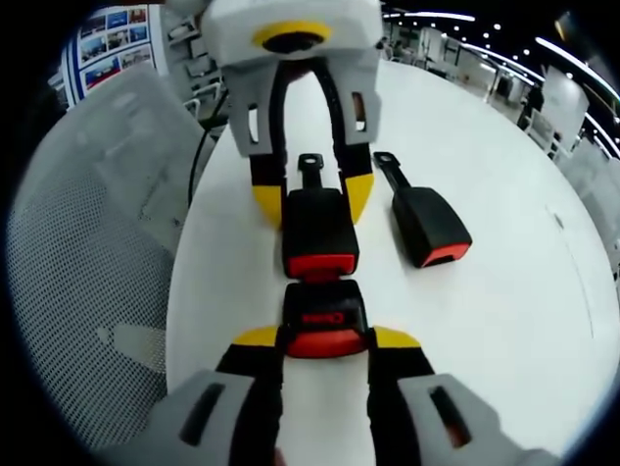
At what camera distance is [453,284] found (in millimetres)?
140

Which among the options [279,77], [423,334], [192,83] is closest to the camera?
[279,77]

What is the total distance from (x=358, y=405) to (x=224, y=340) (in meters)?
0.102

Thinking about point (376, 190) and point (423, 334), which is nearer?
point (423, 334)

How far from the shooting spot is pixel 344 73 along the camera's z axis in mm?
98

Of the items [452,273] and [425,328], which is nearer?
[425,328]

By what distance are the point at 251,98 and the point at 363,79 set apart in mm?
71

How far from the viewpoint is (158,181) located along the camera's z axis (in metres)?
0.191

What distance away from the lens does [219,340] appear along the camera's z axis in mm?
124

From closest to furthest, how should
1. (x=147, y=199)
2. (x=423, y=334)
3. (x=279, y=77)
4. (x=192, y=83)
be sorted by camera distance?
1. (x=279, y=77)
2. (x=423, y=334)
3. (x=147, y=199)
4. (x=192, y=83)

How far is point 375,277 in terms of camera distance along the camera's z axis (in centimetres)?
15.0

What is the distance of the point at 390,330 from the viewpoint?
0.314 ft

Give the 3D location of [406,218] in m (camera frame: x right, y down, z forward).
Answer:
(0.079, -0.012, 0.156)

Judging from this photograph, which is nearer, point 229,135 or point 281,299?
point 281,299

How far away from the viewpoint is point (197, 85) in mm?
1748

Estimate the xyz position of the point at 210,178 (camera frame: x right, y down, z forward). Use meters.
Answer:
(-0.124, -0.068, 0.229)

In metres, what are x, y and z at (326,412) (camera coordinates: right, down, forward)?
(0.009, 0.114, 0.094)

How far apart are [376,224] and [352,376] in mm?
127

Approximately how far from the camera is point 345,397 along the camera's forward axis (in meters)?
0.100

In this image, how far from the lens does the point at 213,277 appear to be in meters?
0.154

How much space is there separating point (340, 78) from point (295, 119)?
0.789 feet

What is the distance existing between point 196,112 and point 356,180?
187.9 centimetres

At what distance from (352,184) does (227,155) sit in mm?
194
